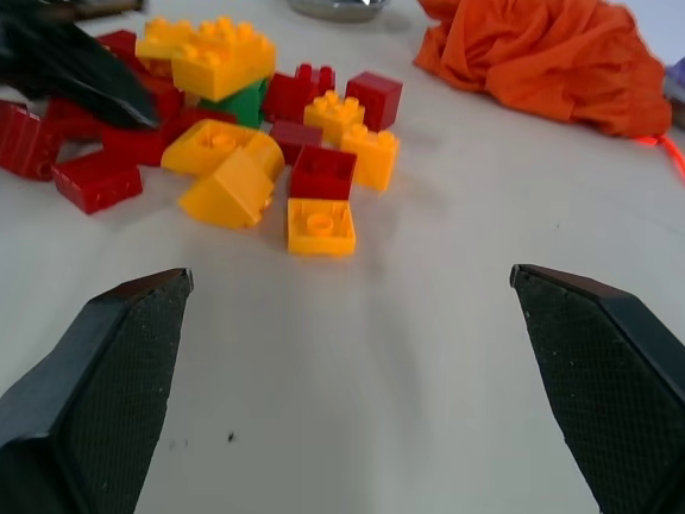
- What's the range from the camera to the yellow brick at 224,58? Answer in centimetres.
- about 26.2cm
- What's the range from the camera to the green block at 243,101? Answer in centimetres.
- about 28.9cm
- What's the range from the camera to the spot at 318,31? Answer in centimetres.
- about 49.8cm
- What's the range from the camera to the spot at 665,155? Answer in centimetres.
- about 38.0cm
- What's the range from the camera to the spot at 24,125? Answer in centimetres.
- about 22.5cm
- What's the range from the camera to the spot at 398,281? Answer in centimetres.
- about 22.4cm
